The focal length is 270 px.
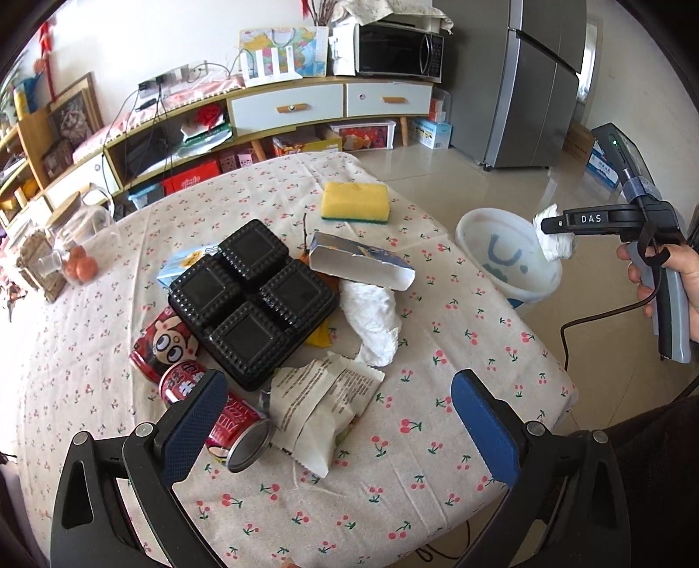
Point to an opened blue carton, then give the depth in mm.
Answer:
(362, 262), 221 mm

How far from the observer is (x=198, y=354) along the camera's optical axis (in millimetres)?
212

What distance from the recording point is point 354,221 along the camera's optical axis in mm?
338

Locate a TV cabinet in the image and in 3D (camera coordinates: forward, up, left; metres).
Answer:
(284, 109), at (0.861, 0.734, 0.227)

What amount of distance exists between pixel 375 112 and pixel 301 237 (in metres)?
1.072

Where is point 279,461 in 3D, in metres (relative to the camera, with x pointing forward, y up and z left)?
(0.170, -0.125, 0.046)

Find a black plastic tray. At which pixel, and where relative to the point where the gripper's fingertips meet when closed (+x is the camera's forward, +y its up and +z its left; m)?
(253, 301), offset (0.069, 0.030, 0.068)

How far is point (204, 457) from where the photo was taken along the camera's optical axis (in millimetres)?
168

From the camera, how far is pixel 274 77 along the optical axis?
79.5 centimetres

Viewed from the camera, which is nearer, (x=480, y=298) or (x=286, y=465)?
(x=286, y=465)

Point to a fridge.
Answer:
(537, 83)

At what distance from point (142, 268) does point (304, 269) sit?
0.255m

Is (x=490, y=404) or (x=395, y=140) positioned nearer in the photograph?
(x=490, y=404)

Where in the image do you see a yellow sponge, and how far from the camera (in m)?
[354,201], 0.319 m

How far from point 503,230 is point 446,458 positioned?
1.307 feet

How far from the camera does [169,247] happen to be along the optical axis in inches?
12.68

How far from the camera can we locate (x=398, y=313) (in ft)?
0.829

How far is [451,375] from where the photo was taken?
210 millimetres

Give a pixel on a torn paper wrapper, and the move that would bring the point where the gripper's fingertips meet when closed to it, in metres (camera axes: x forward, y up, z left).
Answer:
(314, 402), offset (0.052, -0.043, 0.019)

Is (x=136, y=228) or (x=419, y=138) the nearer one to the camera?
(x=136, y=228)

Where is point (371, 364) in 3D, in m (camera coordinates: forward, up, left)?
(0.216, -0.057, -0.025)

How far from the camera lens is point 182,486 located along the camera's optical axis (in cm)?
14.7
